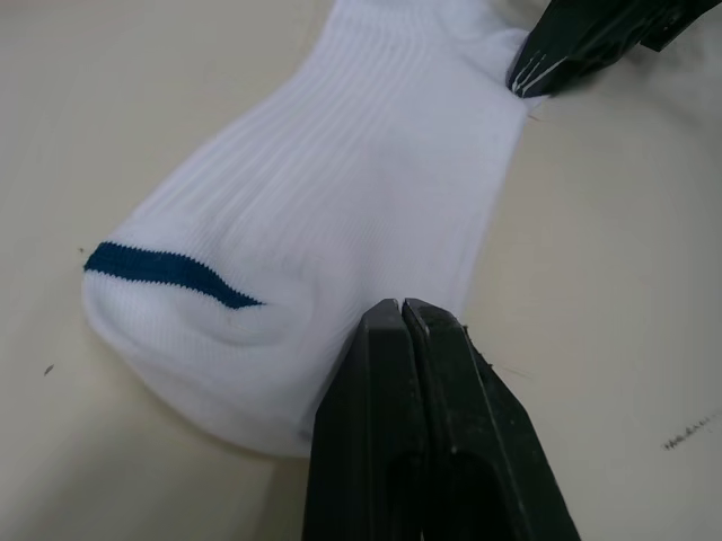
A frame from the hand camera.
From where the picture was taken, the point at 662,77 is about 19 cm away.
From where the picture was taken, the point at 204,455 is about 8 cm away.
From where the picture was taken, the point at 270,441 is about 8 cm away.
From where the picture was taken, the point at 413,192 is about 12 cm away.
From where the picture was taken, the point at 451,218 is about 12 cm away.
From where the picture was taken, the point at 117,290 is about 8 cm away.
